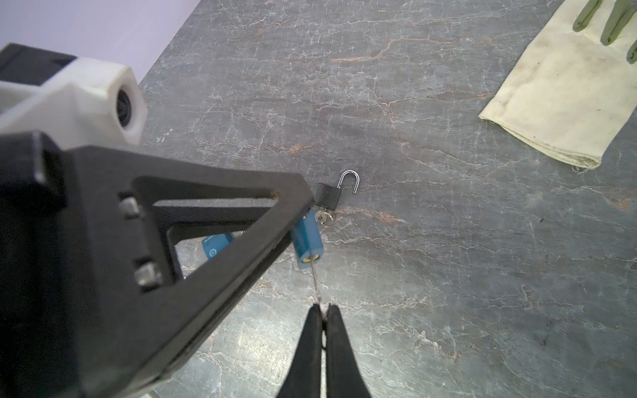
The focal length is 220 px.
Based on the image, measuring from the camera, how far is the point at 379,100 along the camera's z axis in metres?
0.343

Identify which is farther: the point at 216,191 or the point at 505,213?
the point at 505,213

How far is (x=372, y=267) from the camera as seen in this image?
0.267 m

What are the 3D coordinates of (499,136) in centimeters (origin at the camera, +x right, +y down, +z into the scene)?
(22.8, -6.5, 28.7)

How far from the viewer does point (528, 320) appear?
0.727ft

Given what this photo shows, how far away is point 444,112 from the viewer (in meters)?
0.314

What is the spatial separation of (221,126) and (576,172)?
49.6 cm

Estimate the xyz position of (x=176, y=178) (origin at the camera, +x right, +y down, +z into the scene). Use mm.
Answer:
(-52, -4, 81)

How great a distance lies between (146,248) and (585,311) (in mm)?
352

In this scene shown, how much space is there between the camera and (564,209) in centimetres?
24.6

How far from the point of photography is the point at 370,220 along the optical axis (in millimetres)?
286

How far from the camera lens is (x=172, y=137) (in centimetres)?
41.1

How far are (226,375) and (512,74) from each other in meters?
0.513

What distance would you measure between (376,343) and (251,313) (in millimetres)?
152

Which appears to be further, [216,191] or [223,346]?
[223,346]

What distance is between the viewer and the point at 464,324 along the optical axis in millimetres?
231

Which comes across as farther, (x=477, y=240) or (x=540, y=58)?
(x=540, y=58)

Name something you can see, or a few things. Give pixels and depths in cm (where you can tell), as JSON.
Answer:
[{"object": "blue padlock", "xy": [307, 241], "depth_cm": 10.0}, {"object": "key", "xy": [316, 281]}]
